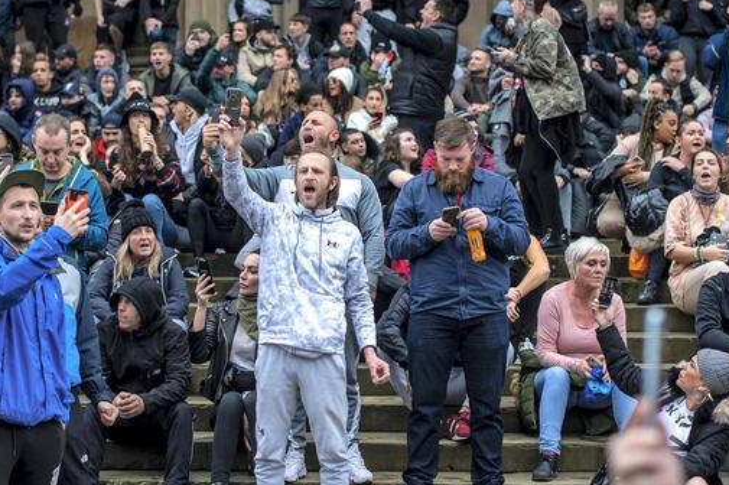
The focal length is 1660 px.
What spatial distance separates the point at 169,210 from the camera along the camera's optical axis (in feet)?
41.3

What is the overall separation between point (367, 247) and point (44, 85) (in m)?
6.53

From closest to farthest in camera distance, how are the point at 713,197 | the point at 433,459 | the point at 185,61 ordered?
the point at 433,459 < the point at 713,197 < the point at 185,61

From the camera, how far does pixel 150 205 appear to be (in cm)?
1191

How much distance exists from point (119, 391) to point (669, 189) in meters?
4.44

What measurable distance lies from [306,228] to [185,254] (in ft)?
13.1

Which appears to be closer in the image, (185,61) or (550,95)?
(550,95)

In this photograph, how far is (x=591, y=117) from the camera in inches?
588

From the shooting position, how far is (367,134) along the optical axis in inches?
481

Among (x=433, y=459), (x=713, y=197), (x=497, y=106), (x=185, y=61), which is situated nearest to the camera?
(x=433, y=459)

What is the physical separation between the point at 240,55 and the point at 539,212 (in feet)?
16.2

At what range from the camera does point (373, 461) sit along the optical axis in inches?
387

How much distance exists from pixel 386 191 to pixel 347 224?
114 inches

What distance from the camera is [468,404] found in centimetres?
978

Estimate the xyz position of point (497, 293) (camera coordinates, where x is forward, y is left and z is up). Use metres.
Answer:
(9.11, -0.73, -0.28)

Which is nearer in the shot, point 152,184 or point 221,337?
point 221,337

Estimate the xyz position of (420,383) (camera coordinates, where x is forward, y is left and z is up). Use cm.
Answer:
(907, -31, -77)

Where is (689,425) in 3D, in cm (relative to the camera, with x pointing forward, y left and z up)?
(836, -163, -92)

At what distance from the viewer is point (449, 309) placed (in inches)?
355

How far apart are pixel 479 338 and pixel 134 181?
4182mm

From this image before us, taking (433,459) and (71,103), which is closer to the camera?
(433,459)

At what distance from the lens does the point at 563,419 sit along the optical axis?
985 cm

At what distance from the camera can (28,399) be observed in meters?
6.47
